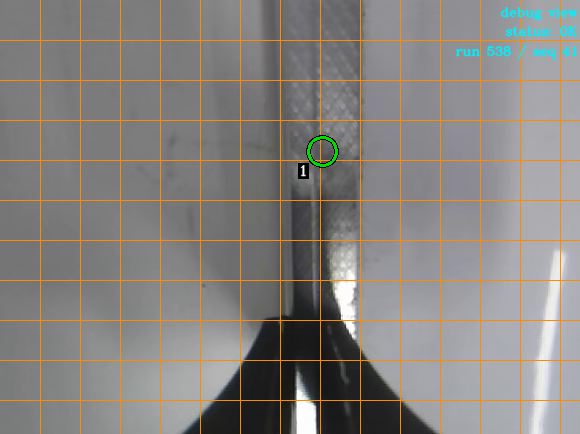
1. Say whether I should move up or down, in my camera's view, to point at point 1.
up
